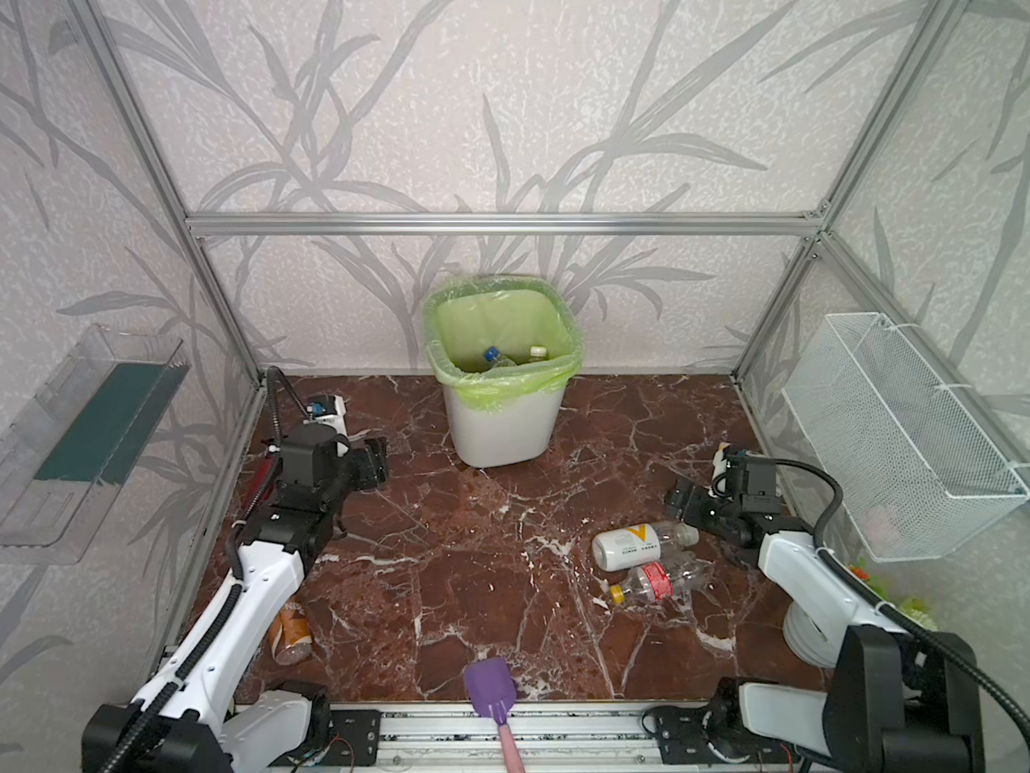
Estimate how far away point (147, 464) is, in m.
0.909
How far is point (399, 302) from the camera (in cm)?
113.4
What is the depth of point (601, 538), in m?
0.908
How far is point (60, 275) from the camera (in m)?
0.704
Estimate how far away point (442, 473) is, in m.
1.060
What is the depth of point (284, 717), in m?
0.596
